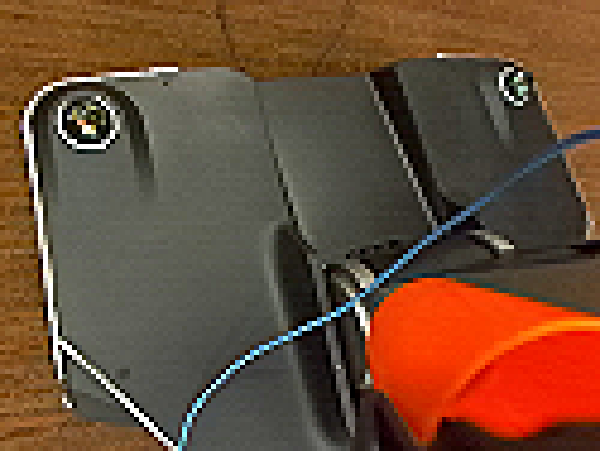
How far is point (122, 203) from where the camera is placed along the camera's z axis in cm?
41.2

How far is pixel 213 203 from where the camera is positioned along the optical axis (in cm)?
43.2

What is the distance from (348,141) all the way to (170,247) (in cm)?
25.9

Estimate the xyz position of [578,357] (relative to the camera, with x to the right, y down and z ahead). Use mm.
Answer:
(91, 43, 139)

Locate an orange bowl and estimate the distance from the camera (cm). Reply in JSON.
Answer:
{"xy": [520, 362], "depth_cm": 15.9}

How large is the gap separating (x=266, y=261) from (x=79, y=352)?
0.175 metres

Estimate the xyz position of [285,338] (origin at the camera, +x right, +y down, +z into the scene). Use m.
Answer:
(-0.013, 0.102, 0.394)

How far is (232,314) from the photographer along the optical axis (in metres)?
0.402

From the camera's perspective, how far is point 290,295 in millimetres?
410

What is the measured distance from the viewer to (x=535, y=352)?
0.153 metres

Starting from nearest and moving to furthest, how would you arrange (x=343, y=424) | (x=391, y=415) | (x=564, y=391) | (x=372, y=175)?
(x=391, y=415) < (x=564, y=391) < (x=343, y=424) < (x=372, y=175)

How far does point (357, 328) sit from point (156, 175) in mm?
240

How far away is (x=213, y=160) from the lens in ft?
1.463

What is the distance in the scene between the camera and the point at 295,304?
40.7 cm

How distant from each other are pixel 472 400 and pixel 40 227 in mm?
376

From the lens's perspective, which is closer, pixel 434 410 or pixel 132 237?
pixel 434 410

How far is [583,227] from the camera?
1.907ft

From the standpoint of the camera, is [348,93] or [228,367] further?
[348,93]
